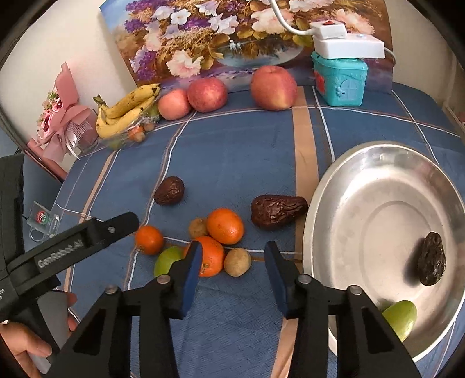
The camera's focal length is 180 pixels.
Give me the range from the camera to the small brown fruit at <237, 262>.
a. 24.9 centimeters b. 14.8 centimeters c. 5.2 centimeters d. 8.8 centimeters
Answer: b. 14.8 centimeters
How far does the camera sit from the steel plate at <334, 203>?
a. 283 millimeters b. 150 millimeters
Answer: b. 150 millimeters
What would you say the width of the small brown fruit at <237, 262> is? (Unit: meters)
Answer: 0.025 meters.
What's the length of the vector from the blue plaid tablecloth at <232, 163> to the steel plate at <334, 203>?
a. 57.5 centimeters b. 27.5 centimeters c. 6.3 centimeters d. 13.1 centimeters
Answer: d. 13.1 centimeters
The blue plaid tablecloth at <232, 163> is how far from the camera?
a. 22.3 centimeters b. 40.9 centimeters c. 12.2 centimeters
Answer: a. 22.3 centimeters
